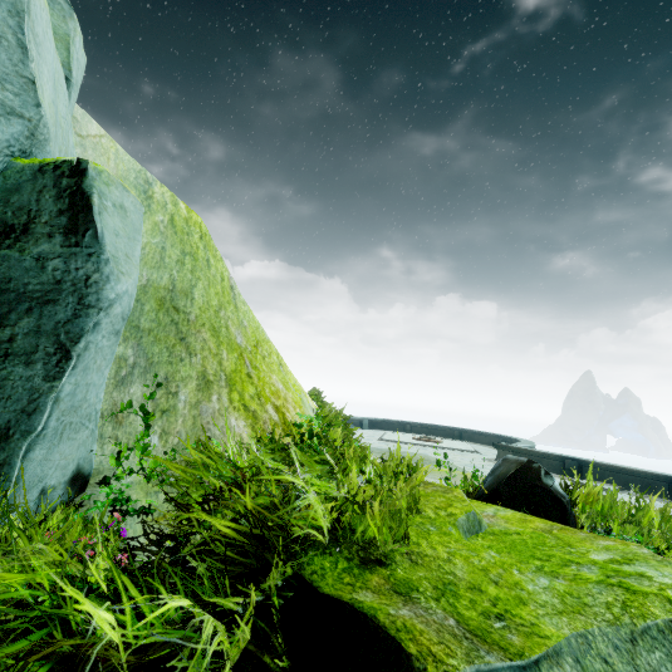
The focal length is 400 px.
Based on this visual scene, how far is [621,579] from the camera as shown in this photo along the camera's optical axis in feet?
6.15

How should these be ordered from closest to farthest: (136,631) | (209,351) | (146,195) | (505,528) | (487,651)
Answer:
(136,631), (487,651), (505,528), (209,351), (146,195)

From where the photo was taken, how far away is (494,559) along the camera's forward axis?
2002 millimetres

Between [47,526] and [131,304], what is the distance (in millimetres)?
1775

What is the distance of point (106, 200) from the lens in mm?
3381

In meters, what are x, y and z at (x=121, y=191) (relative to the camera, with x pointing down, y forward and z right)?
(-1.34, 3.66, -2.00)

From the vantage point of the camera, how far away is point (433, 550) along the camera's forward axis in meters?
2.04

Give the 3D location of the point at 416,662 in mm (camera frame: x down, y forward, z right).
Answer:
(1084, 1350, 264)

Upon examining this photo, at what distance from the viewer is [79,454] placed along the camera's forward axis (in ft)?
10.6

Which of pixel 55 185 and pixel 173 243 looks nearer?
pixel 55 185

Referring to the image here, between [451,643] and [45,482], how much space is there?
118 inches

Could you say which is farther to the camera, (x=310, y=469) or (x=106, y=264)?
(x=106, y=264)

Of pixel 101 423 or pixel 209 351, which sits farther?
pixel 209 351

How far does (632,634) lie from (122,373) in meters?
4.50

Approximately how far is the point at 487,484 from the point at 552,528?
970 millimetres

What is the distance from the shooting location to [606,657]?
154 centimetres

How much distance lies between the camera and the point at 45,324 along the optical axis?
9.58 ft

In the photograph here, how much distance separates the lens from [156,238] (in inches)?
222

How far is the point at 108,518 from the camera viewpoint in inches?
118

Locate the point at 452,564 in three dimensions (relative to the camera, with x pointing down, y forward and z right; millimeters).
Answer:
(1087, 1938, 552)

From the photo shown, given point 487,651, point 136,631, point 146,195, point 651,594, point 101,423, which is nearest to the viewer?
point 136,631

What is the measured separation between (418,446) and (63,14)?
885 inches

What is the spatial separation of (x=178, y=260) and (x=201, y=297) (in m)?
0.63
